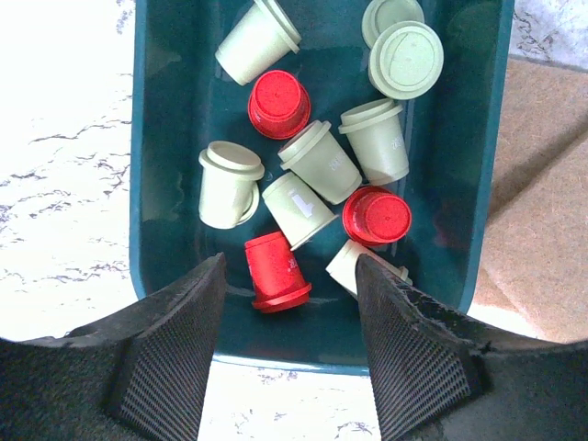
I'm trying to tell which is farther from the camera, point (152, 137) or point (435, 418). point (152, 137)
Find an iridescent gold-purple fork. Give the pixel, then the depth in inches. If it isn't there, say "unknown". unknown
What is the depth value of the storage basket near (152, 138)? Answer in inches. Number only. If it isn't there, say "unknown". 6.8
